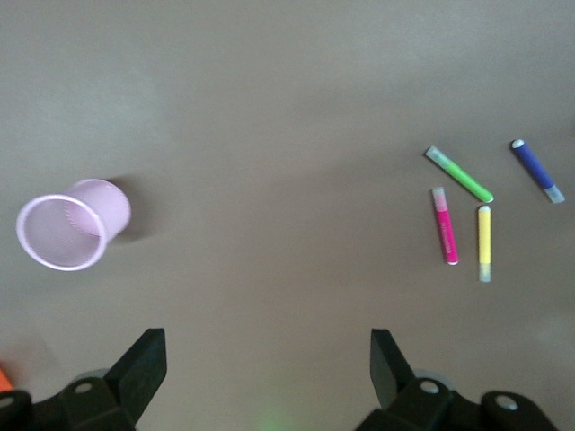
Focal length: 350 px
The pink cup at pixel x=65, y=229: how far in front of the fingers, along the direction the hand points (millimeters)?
Moving straight along its axis, the tool tip reaches the level of the pink cup at pixel x=65, y=229 after 285mm.
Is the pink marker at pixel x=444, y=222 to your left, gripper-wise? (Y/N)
N.
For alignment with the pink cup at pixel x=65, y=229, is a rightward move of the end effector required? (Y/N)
N.
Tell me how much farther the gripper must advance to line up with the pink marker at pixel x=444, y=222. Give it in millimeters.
Measured along the approach axis, the fingertips are short of the pink marker at pixel x=444, y=222 by 374mm.
